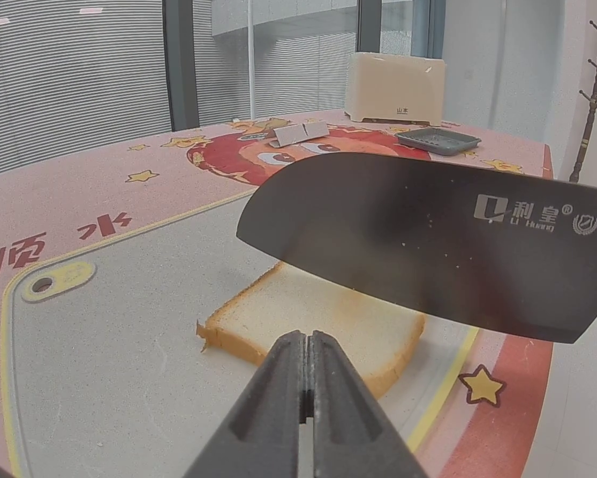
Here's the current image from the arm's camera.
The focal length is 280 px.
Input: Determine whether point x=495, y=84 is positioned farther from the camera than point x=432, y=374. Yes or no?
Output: yes
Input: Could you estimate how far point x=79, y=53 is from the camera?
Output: about 2.4 feet
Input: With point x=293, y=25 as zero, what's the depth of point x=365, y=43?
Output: about 1.3 feet
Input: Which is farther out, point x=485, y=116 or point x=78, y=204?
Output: point x=485, y=116
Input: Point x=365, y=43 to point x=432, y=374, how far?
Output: about 7.2 feet
